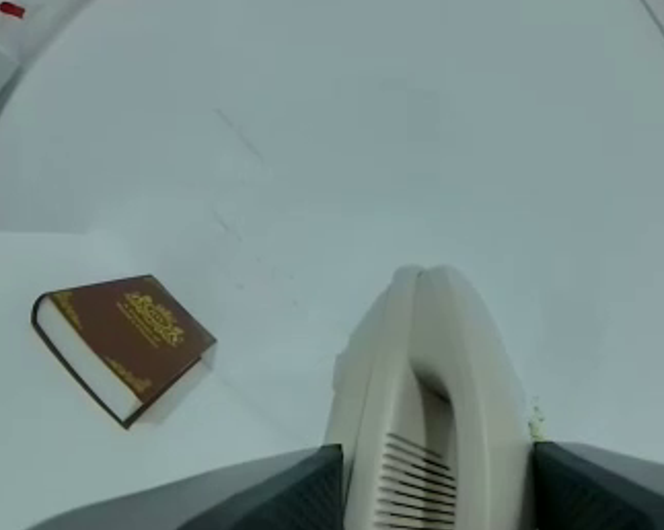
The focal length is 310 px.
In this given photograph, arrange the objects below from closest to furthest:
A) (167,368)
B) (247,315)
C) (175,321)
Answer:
1. (167,368)
2. (175,321)
3. (247,315)

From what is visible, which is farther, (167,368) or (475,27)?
(475,27)

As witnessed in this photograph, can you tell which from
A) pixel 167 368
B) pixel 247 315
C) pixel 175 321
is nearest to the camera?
pixel 167 368

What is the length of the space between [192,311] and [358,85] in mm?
458

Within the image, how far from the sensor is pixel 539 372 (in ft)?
1.66

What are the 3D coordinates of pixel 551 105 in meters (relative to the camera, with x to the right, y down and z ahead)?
(0.415, -0.340, 0.484)

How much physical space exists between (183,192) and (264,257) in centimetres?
17.1

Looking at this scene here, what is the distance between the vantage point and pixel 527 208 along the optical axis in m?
0.49

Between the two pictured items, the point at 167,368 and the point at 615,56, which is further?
the point at 615,56

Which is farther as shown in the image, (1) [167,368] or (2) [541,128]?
(2) [541,128]

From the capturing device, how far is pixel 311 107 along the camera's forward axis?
50.2cm

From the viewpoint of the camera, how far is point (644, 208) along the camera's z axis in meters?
0.48

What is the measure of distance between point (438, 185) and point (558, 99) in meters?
0.34

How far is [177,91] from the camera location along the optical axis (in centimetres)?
50.9

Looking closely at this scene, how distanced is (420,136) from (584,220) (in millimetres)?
384

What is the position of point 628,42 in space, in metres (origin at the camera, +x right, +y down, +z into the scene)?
(0.690, -0.617, 0.465)

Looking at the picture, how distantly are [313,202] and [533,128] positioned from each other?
0.44m

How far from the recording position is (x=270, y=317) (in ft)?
1.69

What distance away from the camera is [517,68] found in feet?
1.59

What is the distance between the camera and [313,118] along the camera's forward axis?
1.647ft

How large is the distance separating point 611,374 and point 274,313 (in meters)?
0.76

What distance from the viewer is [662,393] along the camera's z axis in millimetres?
498

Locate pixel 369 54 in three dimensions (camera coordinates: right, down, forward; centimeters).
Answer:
(4.3, -36.8, 49.5)
